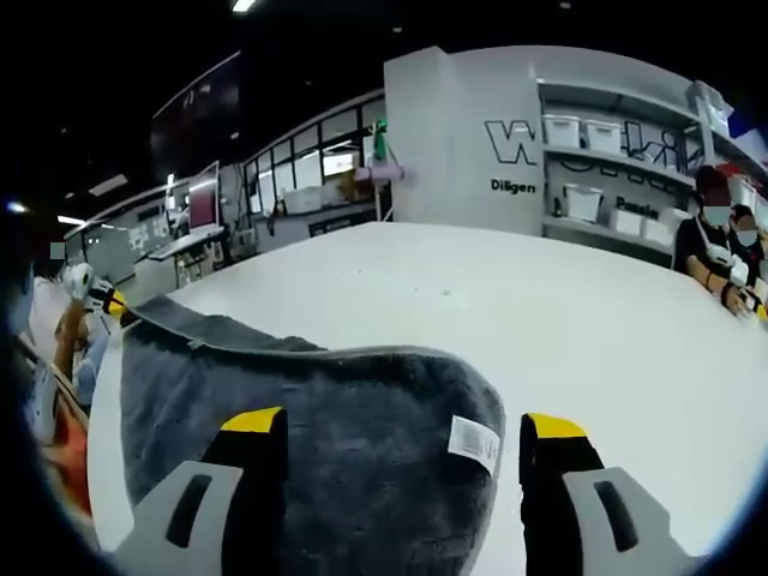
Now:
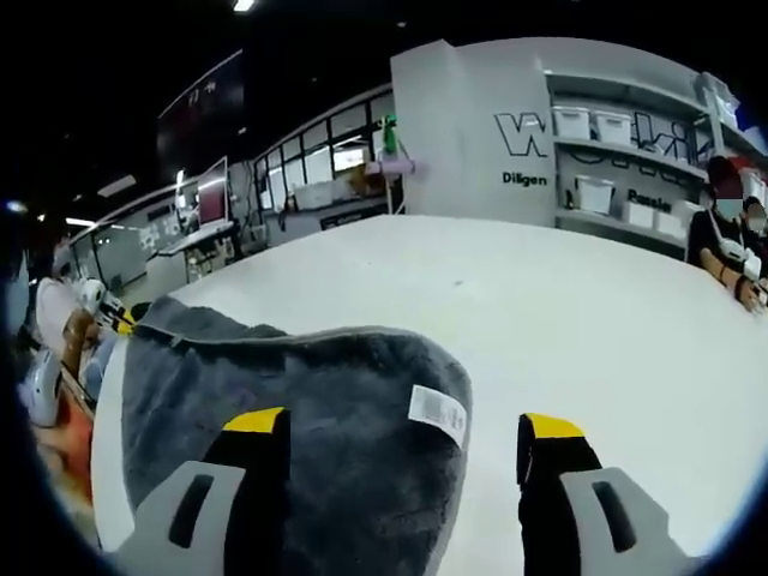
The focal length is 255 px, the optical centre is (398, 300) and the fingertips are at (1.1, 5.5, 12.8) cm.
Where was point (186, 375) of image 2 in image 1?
[187, 384]
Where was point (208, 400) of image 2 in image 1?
[219, 412]
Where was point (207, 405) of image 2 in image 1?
[218, 417]
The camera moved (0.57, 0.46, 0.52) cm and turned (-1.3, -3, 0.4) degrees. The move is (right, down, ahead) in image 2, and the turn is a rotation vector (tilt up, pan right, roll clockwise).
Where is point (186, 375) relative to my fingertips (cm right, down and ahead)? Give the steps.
Match in image 1: (187, 384)
Lens distortion: too large to triangulate
Depth by eye ~ 20.7 cm
Right of the camera ~ -24.3 cm
Down from the camera ~ 8.6 cm
From the fingertips = (right, down, depth) - fingertips = (-24.3, 8.6, 20.7) - (1.1, 5.5, 12.8) = (-25.4, 3.1, 7.9) cm
Between the fingers? no
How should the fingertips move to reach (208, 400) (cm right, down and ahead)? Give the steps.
Match in image 1: (219, 412)
Lens distortion: too large to triangulate
Depth by eye ~ 18.0 cm
Right of the camera ~ -18.3 cm
Down from the camera ~ 9.6 cm
From the fingertips = (right, down, depth) - fingertips = (-18.3, 9.6, 18.0) - (1.1, 5.5, 12.8) = (-19.4, 4.1, 5.2) cm
Between the fingers? no
